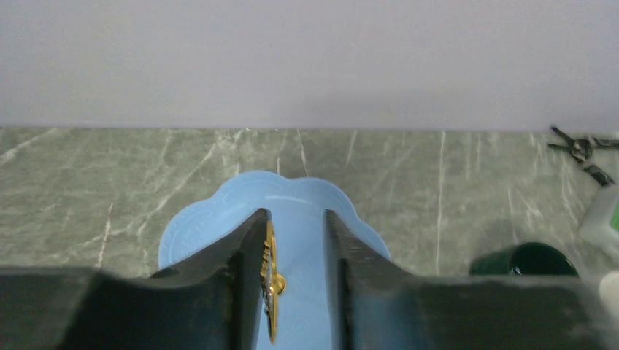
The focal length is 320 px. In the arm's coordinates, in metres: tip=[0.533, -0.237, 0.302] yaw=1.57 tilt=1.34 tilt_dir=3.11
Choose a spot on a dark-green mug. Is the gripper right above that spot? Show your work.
Dark-green mug: at (531, 258)
Where the gripper would land: (284, 250)
Gap right in the image ≈ 0.316 m
Gap up in the image ≈ 0.034 m (as if seen from straight overhead; perspective puts the point's pixel below the landing spot)
Image right, in the arm's axes = (cos(yaw), sin(yaw)) = (cos(1.57), sin(1.57)) = (0.001, 1.000)
Image up, in the arm's axes = (-sin(yaw), cos(yaw)) = (-1.000, 0.001)
Move = gap right · image right + gap up · image up = 0.316 · (0.001, 1.000) + 0.034 · (-1.000, 0.001) = (-0.034, 0.316) m
New position = tip + move = (0.533, -0.237) + (-0.034, 0.316) = (0.499, 0.079) m
Distance to move = √((-0.034)² + 0.316²) = 0.318 m
Lined up (within 0.02 m)? 0.318 ≥ 0.02, so no
